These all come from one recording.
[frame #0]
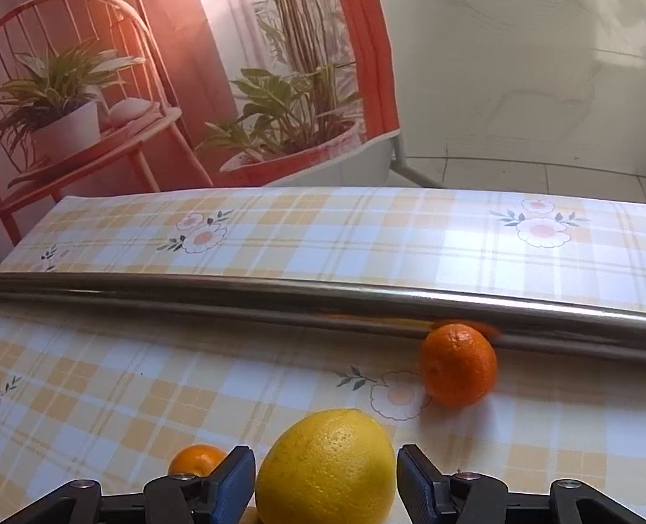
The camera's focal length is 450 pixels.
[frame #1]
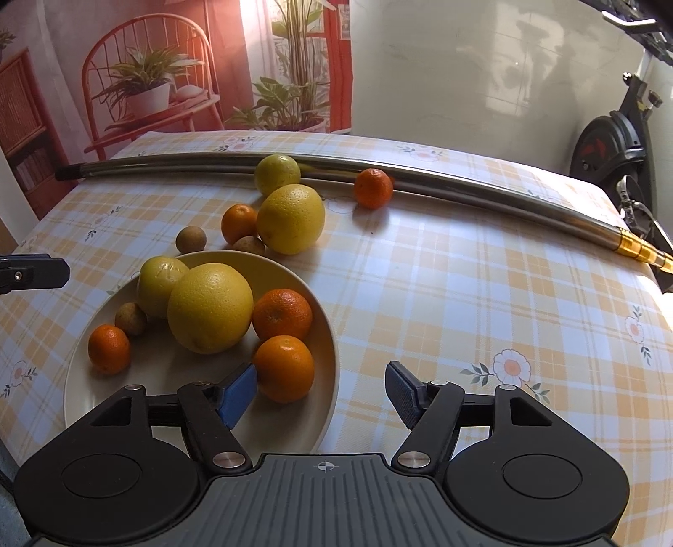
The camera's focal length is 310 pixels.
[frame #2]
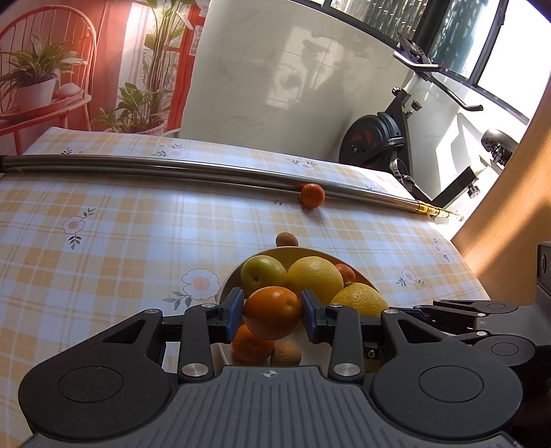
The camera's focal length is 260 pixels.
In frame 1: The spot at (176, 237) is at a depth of 27 cm.
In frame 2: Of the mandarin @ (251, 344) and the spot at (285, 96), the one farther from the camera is the spot at (285, 96).
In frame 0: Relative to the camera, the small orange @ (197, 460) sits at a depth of 18 cm.
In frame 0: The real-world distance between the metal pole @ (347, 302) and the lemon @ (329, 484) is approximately 12 cm.
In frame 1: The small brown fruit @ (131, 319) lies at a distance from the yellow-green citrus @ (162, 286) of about 4 cm.
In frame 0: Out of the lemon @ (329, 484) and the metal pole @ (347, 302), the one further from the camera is the metal pole.
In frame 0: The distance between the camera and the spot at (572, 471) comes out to 17 cm.
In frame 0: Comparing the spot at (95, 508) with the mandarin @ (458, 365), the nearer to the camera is the spot at (95, 508).
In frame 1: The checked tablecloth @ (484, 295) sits 23 cm from the camera.
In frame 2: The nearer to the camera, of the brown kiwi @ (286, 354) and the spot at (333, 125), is the brown kiwi @ (286, 354).
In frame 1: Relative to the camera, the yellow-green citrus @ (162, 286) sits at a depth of 20 cm.
